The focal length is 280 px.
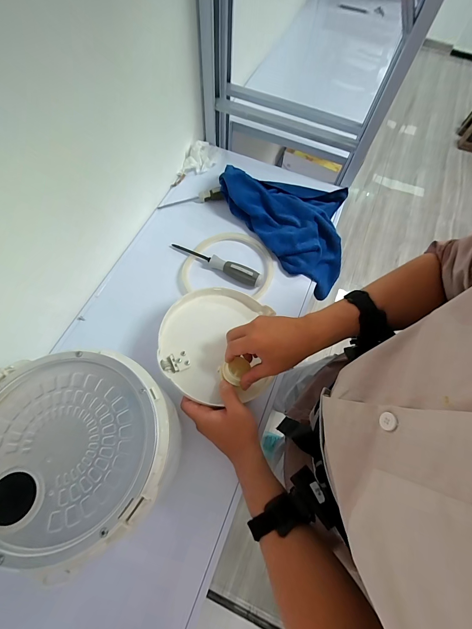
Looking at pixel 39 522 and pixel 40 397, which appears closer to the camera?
pixel 39 522

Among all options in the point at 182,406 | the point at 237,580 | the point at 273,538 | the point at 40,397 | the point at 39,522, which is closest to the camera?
the point at 39,522

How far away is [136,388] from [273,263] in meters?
0.401

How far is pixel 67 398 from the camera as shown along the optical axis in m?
0.297

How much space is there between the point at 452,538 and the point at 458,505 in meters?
0.018

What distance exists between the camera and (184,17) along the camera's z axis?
0.548m

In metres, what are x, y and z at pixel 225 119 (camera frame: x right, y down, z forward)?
(-0.026, -0.509, 0.728)

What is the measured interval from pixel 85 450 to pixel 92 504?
0.048 meters

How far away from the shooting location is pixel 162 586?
63.9 centimetres

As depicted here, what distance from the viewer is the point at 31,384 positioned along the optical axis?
30.0 cm

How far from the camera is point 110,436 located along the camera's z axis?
28.3 cm

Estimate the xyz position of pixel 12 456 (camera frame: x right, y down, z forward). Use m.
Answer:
(-0.216, 0.137, 0.270)

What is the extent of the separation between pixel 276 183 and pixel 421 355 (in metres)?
0.574

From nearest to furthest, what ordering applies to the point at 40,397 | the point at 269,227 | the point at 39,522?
the point at 39,522 < the point at 40,397 < the point at 269,227

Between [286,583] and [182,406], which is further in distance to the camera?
[182,406]

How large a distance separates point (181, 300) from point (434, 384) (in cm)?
37.5

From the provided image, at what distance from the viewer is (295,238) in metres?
0.579

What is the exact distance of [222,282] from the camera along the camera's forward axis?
587 mm

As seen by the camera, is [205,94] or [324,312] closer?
[324,312]

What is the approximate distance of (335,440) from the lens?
279 mm

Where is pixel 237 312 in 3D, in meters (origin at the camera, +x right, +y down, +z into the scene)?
(0.002, -0.003, 0.522)

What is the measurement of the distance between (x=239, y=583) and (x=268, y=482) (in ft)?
3.781

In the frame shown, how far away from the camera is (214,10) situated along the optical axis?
55.6cm
